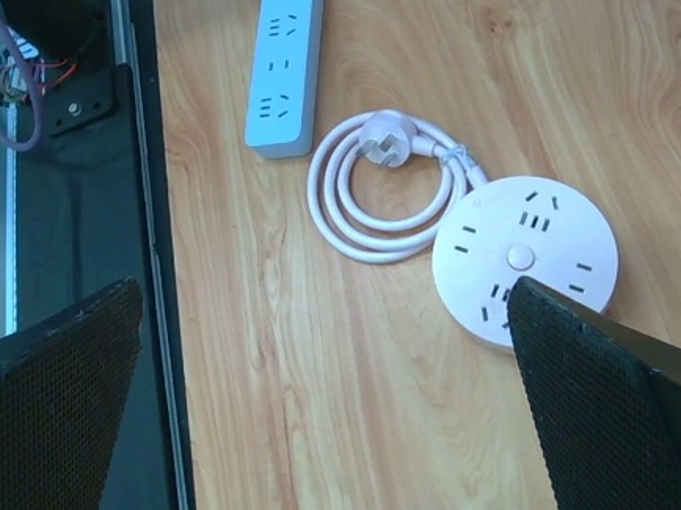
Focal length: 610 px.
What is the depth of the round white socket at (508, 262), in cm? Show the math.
Real size ≈ 10.0 cm
Edges: (438, 293), (607, 220)
Size in pixels = √((607 − 438)² + (293 − 220)²) = 184 px
Distance from the camera = focal length × real size ÷ size in pixels = 610 × 10.0 ÷ 184 = 33.2 cm
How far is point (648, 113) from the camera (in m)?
0.371
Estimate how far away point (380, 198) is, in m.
0.411
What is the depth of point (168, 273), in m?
0.452
